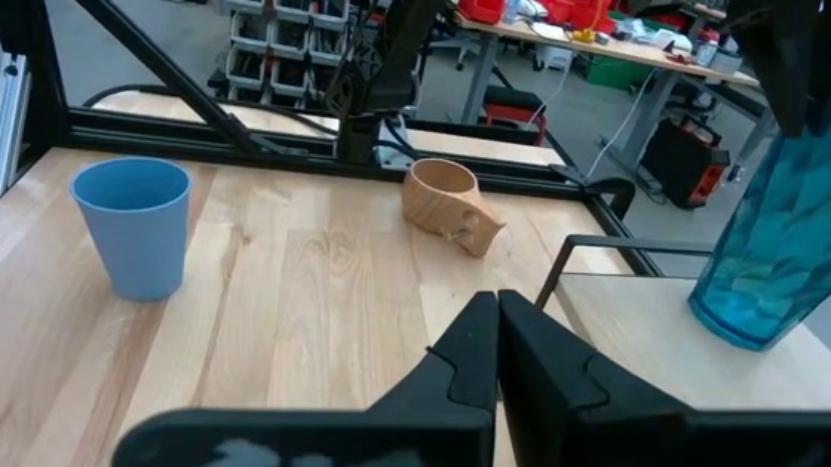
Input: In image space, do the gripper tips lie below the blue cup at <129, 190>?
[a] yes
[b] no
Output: [a]
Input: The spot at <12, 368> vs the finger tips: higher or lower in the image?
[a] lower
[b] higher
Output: [a]
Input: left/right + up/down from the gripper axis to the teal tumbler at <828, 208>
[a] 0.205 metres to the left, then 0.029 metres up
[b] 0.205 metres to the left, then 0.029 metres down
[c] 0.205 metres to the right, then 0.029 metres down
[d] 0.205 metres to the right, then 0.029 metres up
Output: [c]
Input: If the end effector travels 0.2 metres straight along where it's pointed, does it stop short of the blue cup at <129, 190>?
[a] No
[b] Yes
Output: [b]
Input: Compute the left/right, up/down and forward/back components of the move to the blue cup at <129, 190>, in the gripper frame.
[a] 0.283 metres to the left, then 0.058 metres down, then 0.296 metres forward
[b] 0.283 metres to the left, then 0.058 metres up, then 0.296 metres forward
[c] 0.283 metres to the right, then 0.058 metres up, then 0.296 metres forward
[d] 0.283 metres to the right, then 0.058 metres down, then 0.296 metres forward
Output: [a]
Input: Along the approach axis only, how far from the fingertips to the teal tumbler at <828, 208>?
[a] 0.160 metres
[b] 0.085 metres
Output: [a]
